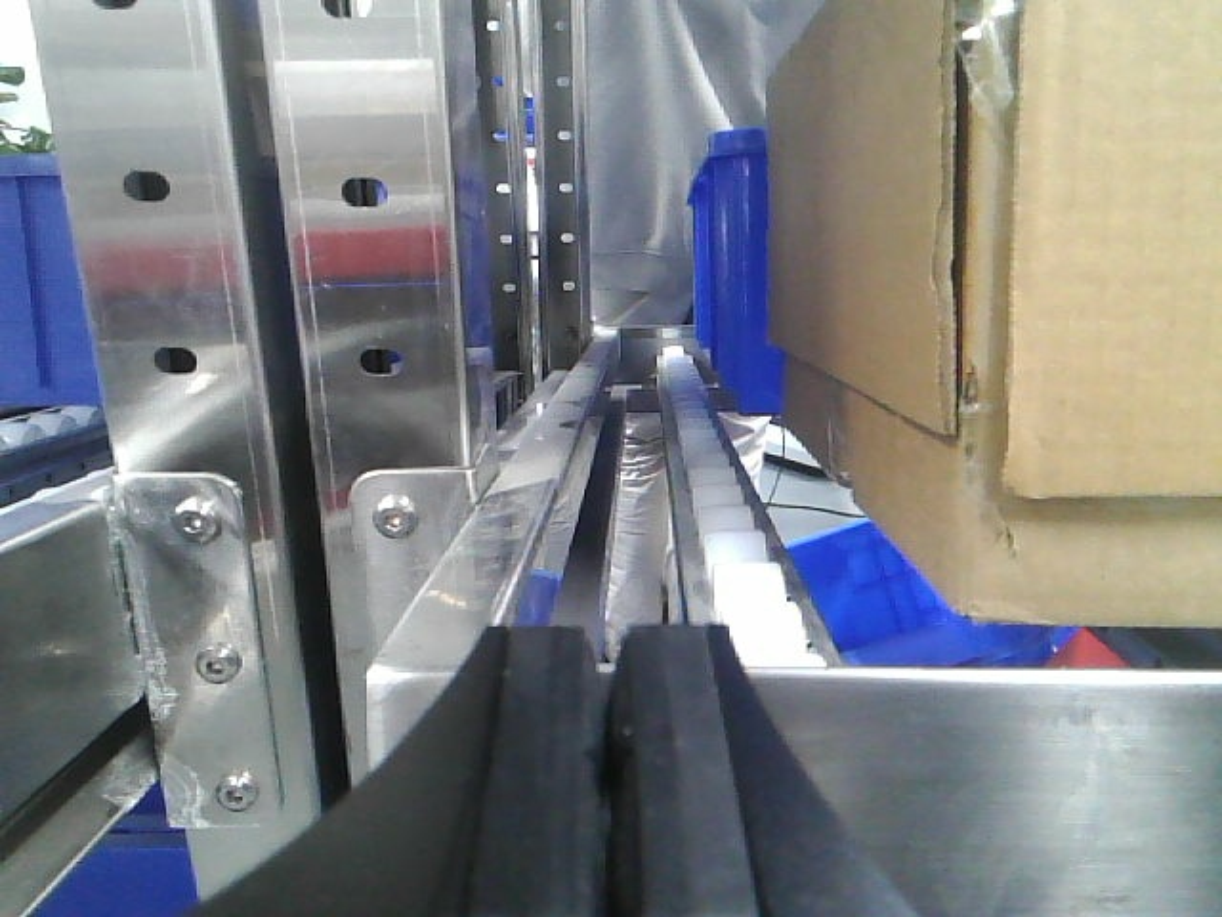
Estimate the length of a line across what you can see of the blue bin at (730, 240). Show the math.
Real size ≈ 18.3 cm
Edge pixels: (722, 132), (745, 412)
Size in the image = √((745 - 722)² + (412 - 132)²) = 281 px
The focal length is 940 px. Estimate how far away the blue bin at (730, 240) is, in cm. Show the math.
Distance from the camera = focal length · real size / size in the image = 940 · 18.3 / 281 = 61.2 cm
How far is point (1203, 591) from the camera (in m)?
0.246
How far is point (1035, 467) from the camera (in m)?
0.233
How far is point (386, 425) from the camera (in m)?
0.282
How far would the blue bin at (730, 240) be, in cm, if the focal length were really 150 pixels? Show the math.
Distance from the camera = focal length · real size / size in the image = 150 · 18.3 / 281 = 9.8 cm
